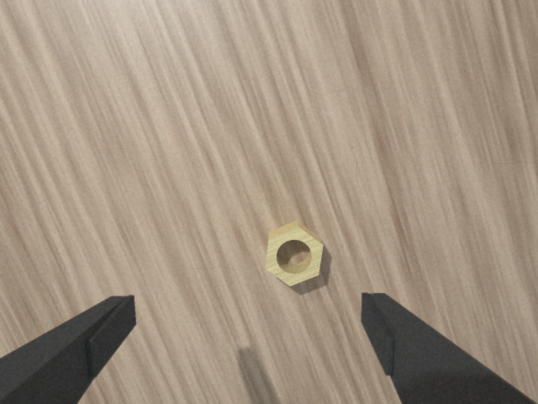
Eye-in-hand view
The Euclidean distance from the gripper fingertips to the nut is seventy-two millimetres.
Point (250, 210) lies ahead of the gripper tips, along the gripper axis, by seventy-six millimetres.
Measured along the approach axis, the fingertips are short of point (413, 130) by seventy-six millimetres.
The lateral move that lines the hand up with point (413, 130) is seventy-four millimetres right.
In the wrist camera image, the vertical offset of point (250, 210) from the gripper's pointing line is seventeen millimetres up.
